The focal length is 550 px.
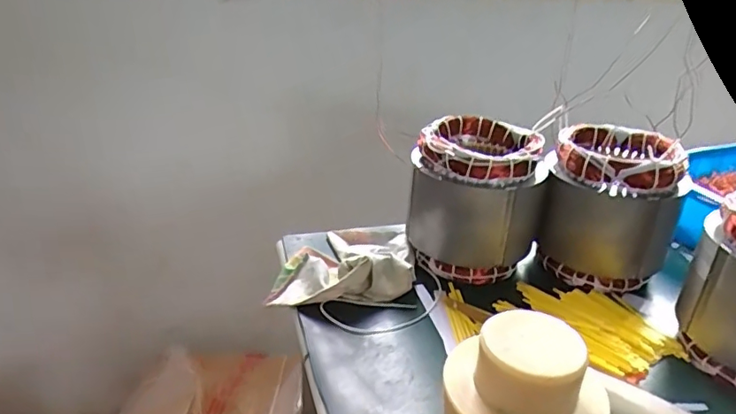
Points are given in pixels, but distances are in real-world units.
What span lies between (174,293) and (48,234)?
0.881 ft

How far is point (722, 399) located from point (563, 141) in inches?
12.06

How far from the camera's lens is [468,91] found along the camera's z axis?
1330mm

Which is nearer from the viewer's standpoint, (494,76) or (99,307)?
(99,307)

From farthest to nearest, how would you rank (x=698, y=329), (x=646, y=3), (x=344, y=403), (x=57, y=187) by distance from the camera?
(x=646, y=3)
(x=57, y=187)
(x=698, y=329)
(x=344, y=403)

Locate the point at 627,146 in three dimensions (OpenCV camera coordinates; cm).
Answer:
(32.3, -7.5, 68.2)

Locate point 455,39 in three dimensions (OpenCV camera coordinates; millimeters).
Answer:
(197, -380, 1242)

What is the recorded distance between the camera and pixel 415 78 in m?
1.257

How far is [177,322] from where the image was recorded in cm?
115.3

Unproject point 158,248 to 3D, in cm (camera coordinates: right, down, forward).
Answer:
(-43.9, 8.6, 114.9)

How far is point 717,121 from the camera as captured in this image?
39.38 inches

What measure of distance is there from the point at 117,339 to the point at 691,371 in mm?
1068

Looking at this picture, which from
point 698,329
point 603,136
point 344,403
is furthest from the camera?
point 603,136

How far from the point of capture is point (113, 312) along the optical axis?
1.139 m

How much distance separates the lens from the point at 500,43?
4.184 ft

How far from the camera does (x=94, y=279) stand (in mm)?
1108

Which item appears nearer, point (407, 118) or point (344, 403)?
point (344, 403)

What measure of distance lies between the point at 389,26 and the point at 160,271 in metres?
0.698

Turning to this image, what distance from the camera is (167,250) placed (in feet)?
3.788

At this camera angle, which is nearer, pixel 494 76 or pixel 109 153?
pixel 109 153

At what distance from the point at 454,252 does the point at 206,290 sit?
695 mm

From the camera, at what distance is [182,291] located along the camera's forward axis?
3.783 feet

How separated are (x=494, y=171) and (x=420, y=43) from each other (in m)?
0.698
